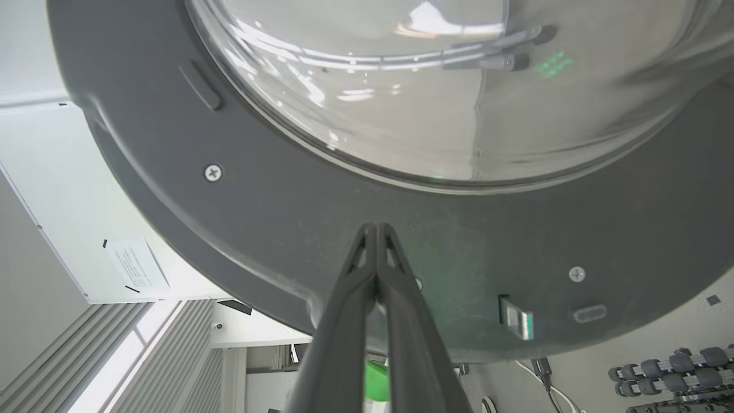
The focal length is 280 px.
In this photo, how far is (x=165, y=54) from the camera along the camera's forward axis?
133 mm

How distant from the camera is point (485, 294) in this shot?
131 millimetres

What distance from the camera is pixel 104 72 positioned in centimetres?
13.2

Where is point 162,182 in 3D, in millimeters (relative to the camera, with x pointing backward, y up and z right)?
(-125, 10, -91)

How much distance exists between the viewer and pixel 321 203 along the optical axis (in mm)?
134

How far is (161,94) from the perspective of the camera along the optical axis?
130 mm

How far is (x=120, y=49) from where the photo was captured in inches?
5.20

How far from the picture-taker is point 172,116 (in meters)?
0.13

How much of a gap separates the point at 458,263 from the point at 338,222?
0.06 meters

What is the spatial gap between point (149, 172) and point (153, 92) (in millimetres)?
39

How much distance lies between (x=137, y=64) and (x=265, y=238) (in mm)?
105

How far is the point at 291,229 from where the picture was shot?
130 millimetres

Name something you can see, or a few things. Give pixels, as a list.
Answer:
- glass [401,104]
- dumbbell rack [676,366]

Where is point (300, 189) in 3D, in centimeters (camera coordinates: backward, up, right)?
(-13.3, 0.7, -3.0)

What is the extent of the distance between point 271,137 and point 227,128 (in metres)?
0.02
